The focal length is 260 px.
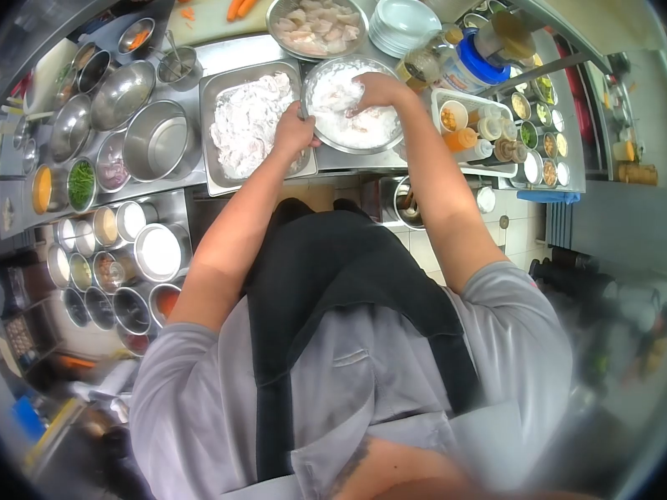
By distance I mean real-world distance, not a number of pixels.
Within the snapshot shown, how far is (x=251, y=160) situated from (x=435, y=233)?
0.449 metres

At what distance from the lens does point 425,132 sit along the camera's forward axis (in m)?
0.377

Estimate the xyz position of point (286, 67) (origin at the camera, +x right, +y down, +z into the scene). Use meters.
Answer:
(-0.127, -0.480, 0.541)

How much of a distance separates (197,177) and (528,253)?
2.371 m

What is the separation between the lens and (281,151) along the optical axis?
42.8 centimetres

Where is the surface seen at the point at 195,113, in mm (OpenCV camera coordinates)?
(-370, -358, 538)

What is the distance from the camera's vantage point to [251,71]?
1.736 ft

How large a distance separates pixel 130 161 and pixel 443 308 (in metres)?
0.703

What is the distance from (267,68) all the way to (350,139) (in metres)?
0.308

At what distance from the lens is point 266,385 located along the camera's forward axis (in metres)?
0.179

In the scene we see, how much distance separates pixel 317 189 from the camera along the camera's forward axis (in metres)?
1.402

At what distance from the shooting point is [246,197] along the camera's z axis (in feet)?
1.305

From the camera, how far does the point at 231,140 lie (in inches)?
22.15

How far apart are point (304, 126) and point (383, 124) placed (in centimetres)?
24.6

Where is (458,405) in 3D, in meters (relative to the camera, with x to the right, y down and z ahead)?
(0.097, 0.124, 0.156)

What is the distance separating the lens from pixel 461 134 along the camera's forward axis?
0.516 metres

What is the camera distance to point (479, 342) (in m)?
0.190

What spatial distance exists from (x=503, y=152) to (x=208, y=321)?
723 mm
